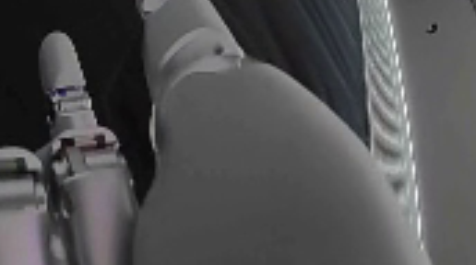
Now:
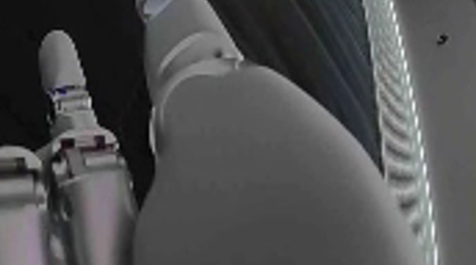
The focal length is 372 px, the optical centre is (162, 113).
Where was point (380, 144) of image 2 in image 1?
[369, 129]
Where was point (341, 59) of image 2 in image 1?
[332, 43]
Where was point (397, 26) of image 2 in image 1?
[388, 13]
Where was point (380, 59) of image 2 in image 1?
[371, 46]
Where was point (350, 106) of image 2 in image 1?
[339, 90]
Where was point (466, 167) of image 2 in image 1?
[453, 155]
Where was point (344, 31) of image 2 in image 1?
[336, 15]
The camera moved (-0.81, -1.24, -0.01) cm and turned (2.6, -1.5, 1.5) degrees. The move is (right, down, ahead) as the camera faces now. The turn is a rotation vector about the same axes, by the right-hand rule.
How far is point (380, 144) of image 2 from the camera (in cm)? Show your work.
Same point in image 1: (369, 129)
Lens distortion: too large to triangulate
Depth by eye ~ 176.4 cm
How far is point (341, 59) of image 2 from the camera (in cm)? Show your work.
Same point in image 1: (332, 43)
Lens distortion: too large to triangulate
Depth by eye ~ 179.3 cm
